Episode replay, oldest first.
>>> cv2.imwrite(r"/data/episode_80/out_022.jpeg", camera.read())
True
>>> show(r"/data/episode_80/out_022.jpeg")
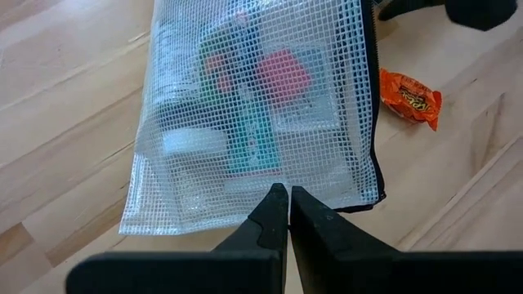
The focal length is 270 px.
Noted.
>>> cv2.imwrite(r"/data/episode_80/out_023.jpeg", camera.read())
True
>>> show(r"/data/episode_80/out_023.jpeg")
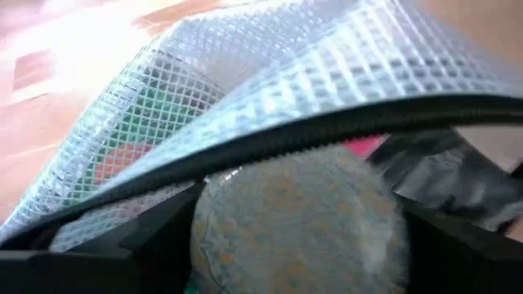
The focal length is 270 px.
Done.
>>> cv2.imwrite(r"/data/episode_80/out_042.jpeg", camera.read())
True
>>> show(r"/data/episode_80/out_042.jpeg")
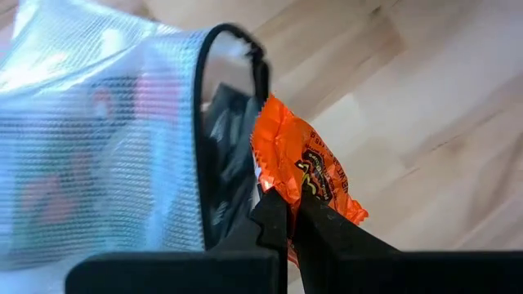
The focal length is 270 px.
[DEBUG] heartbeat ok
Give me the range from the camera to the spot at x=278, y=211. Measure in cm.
7.9 cm.
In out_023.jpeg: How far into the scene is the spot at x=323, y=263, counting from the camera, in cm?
7.3 cm.
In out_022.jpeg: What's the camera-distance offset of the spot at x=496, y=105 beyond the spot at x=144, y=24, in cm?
5.8 cm.
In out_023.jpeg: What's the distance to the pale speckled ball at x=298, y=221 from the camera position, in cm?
7.4 cm.
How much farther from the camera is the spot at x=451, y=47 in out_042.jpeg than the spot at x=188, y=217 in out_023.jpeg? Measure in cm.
16.9 cm.
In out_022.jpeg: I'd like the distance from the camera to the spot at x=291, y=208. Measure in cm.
9.2 cm.
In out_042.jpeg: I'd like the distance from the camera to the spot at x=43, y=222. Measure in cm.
20.2 cm.
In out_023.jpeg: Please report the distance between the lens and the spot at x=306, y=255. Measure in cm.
7.3 cm.
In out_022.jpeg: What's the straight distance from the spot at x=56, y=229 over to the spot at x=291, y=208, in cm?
22.2 cm.
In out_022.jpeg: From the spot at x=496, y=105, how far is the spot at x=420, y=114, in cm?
12.3 cm.
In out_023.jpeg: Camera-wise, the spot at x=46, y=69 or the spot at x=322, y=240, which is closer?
The spot at x=322, y=240.
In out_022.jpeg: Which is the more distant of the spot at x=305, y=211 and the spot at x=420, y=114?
The spot at x=420, y=114.
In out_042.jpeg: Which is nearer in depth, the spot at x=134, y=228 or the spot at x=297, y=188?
The spot at x=297, y=188.
